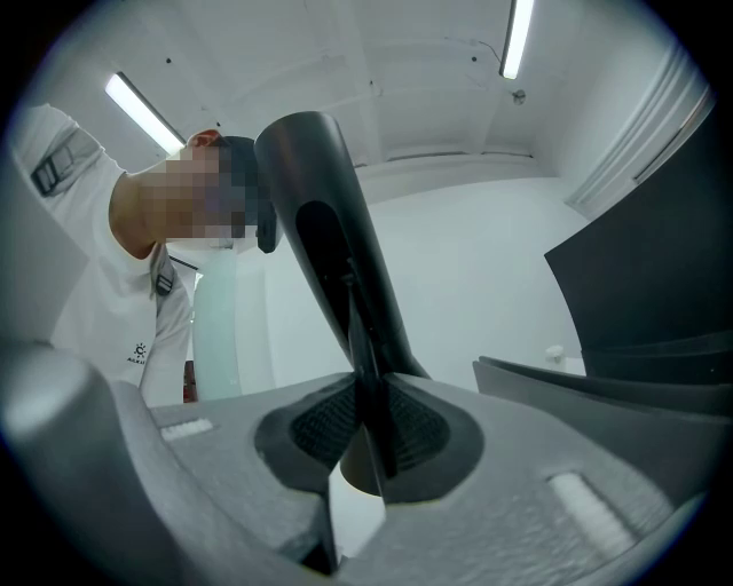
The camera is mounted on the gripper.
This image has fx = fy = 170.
Looking at this photo, what's the depth of the spot at x=239, y=308? (in feet) approximately 5.6 ft
Looking at this photo, what's the depth of the spot at x=260, y=263? (in feet) approximately 5.9 ft
Looking at this photo, what's the depth of the spot at x=410, y=155? (in feet) approximately 6.7 ft
Looking at this photo, what's the depth of the spot at x=363, y=149? (in feet) approximately 6.4 ft
